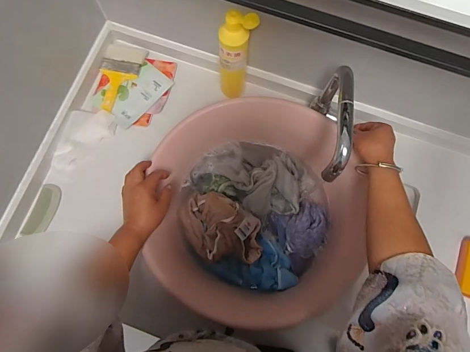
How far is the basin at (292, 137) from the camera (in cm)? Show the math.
Edge pixels: (254, 97), (254, 330)
True span ≈ 46.8 cm
Span in the image = 330 − 97 = 233 px
Focal length ≈ 320 px
Depth = focal length × true span / span in the image = 320 × 46.8 / 233 = 64.3 cm
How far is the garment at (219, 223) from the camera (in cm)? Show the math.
Edge pixels: (181, 224), (260, 224)
True span ≈ 16.4 cm
Span in the image = 260 − 181 = 79 px
Depth = focal length × true span / span in the image = 320 × 16.4 / 79 = 66.4 cm
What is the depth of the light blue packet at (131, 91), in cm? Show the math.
Edge pixels: (117, 125), (169, 78)
True span ≈ 15.9 cm
Span in the image = √((169 − 117)² + (125 − 78)²) = 70 px
Depth = focal length × true span / span in the image = 320 × 15.9 / 70 = 72.7 cm
